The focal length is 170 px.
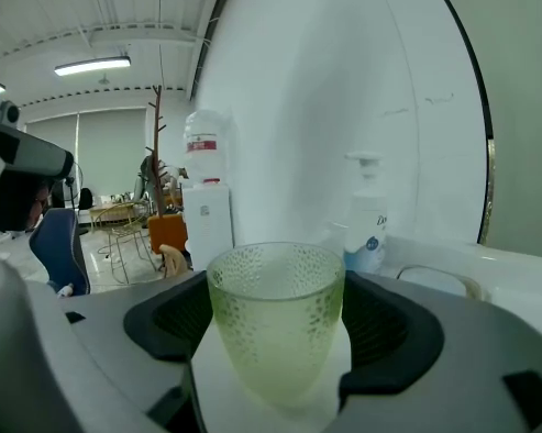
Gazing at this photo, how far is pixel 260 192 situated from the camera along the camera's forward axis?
654 mm

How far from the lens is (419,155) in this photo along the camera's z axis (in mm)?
175

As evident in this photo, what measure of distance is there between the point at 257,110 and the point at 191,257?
0.97 metres

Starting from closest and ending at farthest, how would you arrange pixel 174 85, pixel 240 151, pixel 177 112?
pixel 240 151
pixel 174 85
pixel 177 112

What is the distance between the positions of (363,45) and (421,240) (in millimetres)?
354

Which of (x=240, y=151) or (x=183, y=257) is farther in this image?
(x=240, y=151)

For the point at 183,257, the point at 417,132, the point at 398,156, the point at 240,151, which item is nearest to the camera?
the point at 417,132

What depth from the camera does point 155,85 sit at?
7.879 feet

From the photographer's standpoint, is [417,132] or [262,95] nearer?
[417,132]

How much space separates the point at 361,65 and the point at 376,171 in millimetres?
223

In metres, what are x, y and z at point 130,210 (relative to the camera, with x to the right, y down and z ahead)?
(-2.788, -0.023, 2.783)

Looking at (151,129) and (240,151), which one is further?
(151,129)

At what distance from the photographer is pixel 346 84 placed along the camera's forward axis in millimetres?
239

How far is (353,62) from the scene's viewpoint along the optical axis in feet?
0.69

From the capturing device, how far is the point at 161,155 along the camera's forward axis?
10.168 feet

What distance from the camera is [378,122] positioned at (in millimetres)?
214

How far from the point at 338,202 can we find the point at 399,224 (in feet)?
0.43

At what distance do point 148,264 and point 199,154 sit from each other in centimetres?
143.2

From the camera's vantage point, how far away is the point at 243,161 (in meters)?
0.76

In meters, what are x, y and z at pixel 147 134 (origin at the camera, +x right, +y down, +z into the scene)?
(-2.681, -1.645, 2.840)

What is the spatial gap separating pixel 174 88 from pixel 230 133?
343.2cm

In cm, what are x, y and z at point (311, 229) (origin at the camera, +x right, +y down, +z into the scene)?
(10.4, 3.4, 42.1)

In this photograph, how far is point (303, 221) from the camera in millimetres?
442
